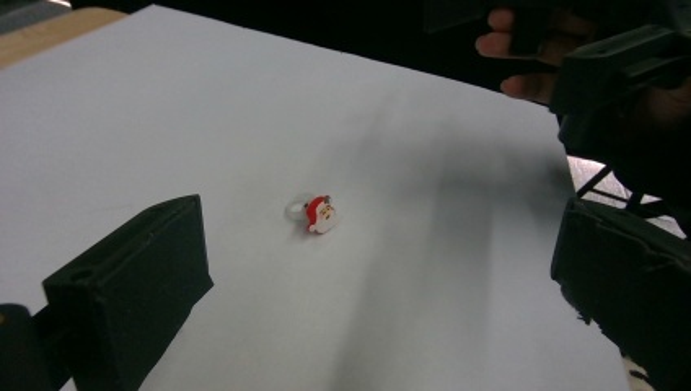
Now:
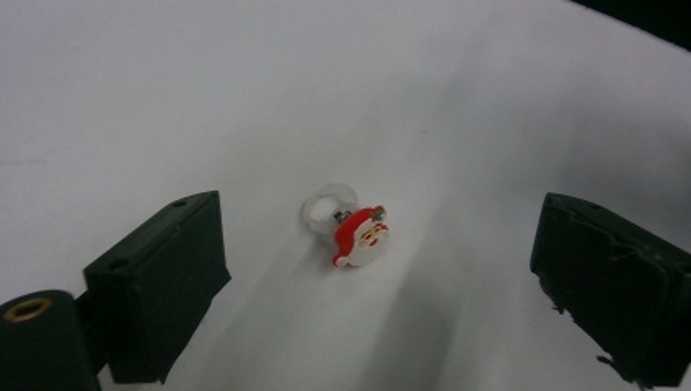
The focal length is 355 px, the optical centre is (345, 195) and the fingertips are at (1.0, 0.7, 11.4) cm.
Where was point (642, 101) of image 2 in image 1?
[485, 133]
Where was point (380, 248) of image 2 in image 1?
[332, 222]
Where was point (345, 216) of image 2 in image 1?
[309, 202]
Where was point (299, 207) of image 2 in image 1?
[283, 209]
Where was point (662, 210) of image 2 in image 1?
[501, 192]
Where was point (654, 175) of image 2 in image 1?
[495, 173]
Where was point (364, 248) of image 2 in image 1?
[323, 220]
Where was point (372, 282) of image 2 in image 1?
[331, 241]
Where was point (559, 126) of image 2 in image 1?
[434, 153]
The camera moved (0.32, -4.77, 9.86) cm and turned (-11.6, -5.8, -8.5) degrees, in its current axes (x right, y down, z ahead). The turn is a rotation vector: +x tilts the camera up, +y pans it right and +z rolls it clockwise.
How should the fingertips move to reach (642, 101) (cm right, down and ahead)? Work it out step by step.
Same point in image 1: (485, 133)
Lens distortion: small
Corrected for the turn = (485, 133) rotated by (11.6, 5.8, 8.5) degrees = (552, 77)
Disparity in x = 552 - 642 = -90 px
Pixels from centre = 552 - 345 = 207 px
Depth = (focal length · move right - pixels from centre · move ahead) / disparity = (355 · 0.32 - 207 · 9.86) / (-90) = (113.6 - 2041.02) / (-90) = -1927.42 / (-90) = 21.4 cm
Right of the camera ≈ 18.1 cm
Down from the camera ≈ -5.7 cm
From the fingertips = (right, down, depth) - fingertips = (18.1, -5.7, 21.4) - (1.0, 0.7, 11.4) = (17.1, -6.4, 10.0) cm
Between the fingers? no
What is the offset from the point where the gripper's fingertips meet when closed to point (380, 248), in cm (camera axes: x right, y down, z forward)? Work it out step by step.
Same point in image 1: (332, 222)
Lens distortion: small
Corrected for the turn = (332, 222) rotated by (11.6, 5.8, 8.5) degrees = (369, 150)
Disparity in y = 150 - 248 = -98 px
Pixels from centre = 150 - 195 = -45 px
Depth = (focal length · move down - pixels from centre · move ahead) / disparity = (355 · (-4.77) - (-45) · 9.86) / (-98) = (-1693.35 - (-443.7)) / (-98) = -1249.65 / (-98) = 12.8 cm
Right of the camera = (x - centre x) · depth / focal length = (380 - 345) · 12.8 / 355 = 1.3 cm
Down from the camera = (y - centre y) · depth / focal length = (248 - 195) · 12.8 / 355 = 1.9 cm
From the fingertips = (right, down, depth) - fingertips = (1.3, 1.9, 12.8) - (1.0, 0.7, 11.4) = (0.3, 1.2, 1.4) cm
Between the fingers? maybe
